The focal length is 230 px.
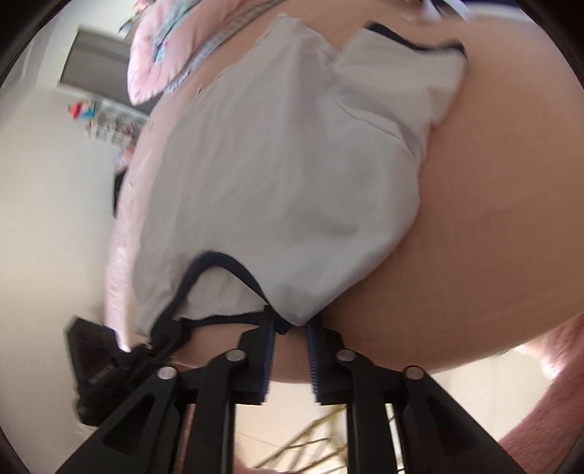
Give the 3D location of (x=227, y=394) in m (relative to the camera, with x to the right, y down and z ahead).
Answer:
(-0.020, 0.045, 0.060)

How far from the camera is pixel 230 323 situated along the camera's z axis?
0.171 metres

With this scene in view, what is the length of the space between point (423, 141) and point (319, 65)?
0.137 m

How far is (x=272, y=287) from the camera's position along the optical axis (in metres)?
0.129

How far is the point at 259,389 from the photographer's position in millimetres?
67

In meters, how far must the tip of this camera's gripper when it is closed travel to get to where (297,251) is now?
0.039

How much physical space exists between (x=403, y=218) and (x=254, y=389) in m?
0.101

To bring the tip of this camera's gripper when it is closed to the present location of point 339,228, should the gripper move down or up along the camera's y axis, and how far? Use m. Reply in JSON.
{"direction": "up", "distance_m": 0.051}

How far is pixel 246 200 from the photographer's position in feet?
0.573

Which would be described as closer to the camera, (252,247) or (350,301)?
(350,301)

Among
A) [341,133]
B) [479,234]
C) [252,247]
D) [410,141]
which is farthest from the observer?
[252,247]

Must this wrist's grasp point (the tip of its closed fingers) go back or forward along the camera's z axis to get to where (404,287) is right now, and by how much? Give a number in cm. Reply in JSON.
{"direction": "back", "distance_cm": 2.2}

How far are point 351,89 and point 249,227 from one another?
0.132 meters

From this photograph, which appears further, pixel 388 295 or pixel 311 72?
pixel 311 72

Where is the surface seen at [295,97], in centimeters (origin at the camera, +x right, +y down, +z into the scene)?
(0.3, -13.4, 15.7)

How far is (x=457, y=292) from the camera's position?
0.292 ft

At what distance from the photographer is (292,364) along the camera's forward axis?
13.7cm

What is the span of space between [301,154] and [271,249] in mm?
70

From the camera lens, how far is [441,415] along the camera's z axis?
4.8cm

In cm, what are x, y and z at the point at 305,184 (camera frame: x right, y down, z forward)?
(0.9, -4.5, 14.0)

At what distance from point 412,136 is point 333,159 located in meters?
0.053

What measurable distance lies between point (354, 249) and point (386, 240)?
1.7 centimetres

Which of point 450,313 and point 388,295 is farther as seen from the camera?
point 388,295

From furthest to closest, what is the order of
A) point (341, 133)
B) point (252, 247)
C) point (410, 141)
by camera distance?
point (252, 247) > point (341, 133) > point (410, 141)

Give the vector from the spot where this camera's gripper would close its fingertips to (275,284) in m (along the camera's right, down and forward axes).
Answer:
(-0.010, -0.019, 0.000)

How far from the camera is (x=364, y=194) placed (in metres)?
0.116

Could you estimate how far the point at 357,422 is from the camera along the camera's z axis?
0.157 ft
